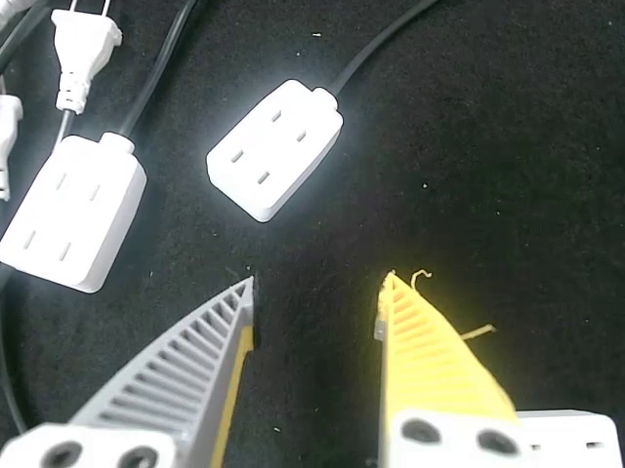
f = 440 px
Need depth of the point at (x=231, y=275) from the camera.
16.5 centimetres, roughly.
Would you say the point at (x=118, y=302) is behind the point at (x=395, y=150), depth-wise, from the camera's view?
No.
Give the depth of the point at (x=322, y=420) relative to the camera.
Estimated at 15.4 centimetres.
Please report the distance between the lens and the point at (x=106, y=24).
Roughly 17.6 centimetres.
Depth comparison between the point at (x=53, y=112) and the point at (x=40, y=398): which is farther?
The point at (x=53, y=112) is further away.
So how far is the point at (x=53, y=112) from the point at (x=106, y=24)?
The distance is about 4.0 centimetres.
